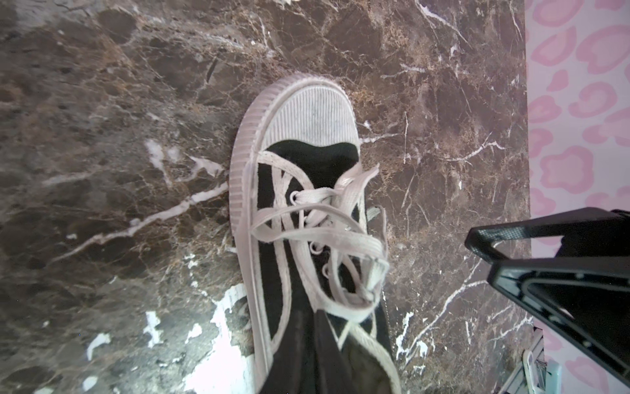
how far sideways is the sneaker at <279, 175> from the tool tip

Left: 1.4 centimetres

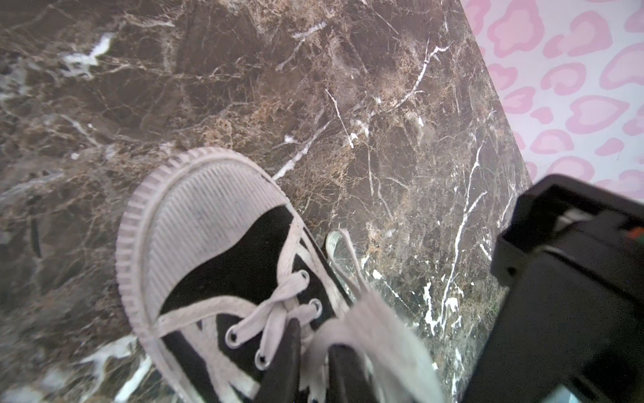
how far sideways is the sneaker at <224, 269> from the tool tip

Left: 4.0 centimetres

